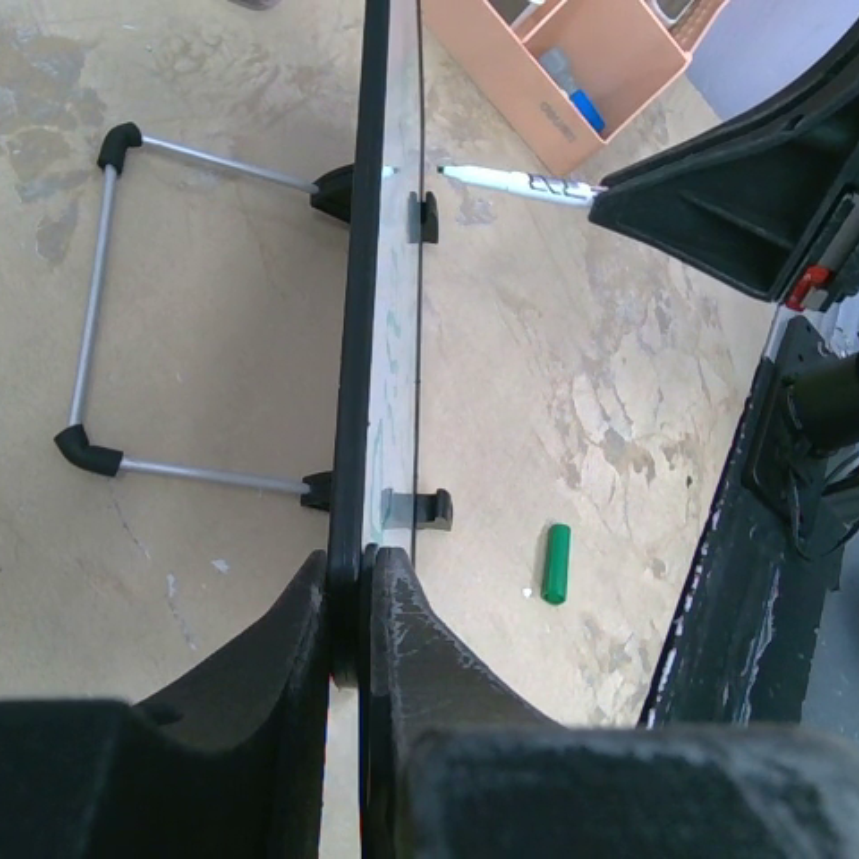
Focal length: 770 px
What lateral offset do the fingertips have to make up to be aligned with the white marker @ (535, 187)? 6.5 centimetres right to line up with the white marker @ (535, 187).
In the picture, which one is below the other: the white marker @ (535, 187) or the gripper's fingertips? In the picture, the gripper's fingertips are below the white marker @ (535, 187).
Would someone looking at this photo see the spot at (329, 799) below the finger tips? Yes.
